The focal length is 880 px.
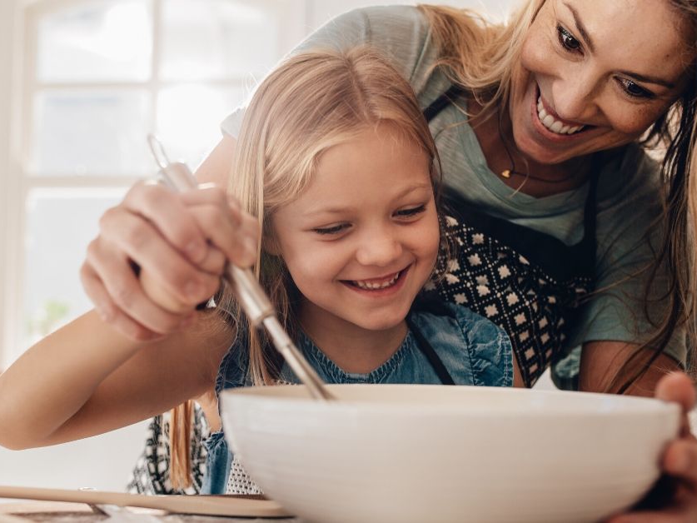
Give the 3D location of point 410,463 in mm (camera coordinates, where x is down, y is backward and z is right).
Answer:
(94, -412, 28)

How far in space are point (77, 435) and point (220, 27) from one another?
2281mm

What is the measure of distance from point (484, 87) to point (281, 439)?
762mm

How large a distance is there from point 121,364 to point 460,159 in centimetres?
53

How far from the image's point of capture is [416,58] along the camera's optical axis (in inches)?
44.2

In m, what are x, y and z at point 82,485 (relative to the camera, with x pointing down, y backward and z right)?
(0.58, -2.25, -0.69)

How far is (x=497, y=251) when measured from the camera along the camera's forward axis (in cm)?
113

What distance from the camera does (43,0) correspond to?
289 centimetres

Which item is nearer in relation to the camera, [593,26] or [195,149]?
[593,26]

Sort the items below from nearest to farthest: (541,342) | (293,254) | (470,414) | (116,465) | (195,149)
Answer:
(470,414) < (293,254) < (541,342) < (116,465) < (195,149)

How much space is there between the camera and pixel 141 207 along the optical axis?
533 millimetres

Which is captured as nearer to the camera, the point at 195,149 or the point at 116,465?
the point at 116,465

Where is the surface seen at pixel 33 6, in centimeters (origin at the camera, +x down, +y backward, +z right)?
(-85, -289, -105)

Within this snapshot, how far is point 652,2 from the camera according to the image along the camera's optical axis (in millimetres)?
935

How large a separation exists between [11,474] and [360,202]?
1803 millimetres

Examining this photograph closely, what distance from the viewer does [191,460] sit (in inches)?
43.4

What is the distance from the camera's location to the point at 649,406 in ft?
1.71

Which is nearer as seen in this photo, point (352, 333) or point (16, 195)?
point (352, 333)

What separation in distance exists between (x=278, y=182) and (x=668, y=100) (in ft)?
1.51

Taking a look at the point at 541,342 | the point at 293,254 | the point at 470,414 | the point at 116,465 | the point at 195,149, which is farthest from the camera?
the point at 195,149

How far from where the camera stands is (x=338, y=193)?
2.96ft

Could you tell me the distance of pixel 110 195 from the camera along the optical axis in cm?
288

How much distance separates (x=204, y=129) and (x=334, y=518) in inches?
99.5
